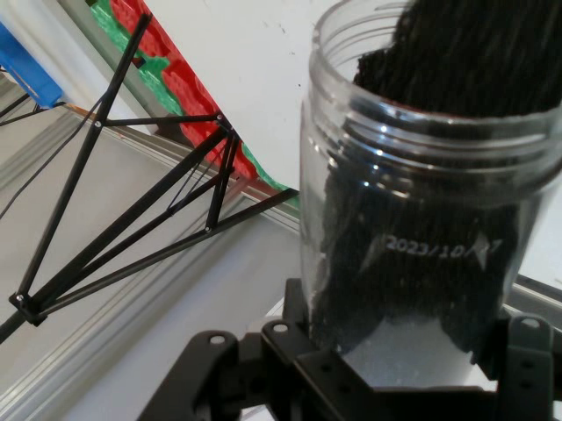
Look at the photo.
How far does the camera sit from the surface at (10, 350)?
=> The camera is 1104 millimeters from the surface at (10, 350).
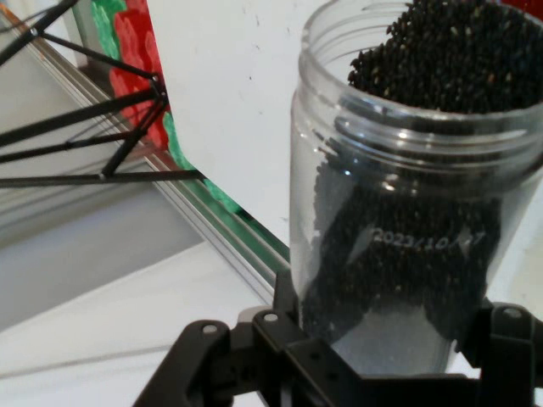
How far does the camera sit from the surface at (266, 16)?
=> The camera is 454 millimeters from the surface at (266, 16).
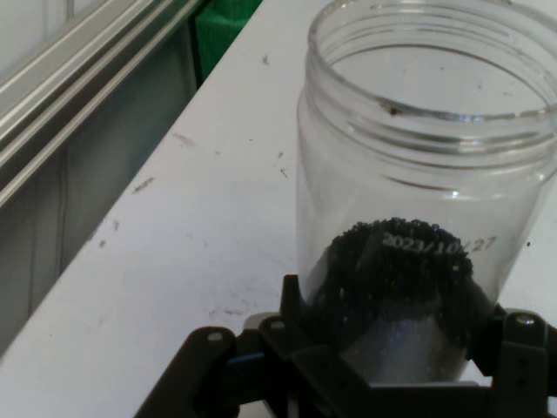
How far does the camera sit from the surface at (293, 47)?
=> The camera is 496 millimeters from the surface at (293, 47).
